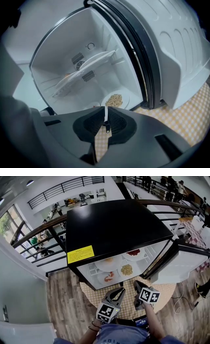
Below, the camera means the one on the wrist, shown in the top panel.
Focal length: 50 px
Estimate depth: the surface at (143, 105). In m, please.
0.176 metres

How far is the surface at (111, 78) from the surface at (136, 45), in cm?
27.2 centimetres

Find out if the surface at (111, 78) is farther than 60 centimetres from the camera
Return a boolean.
false

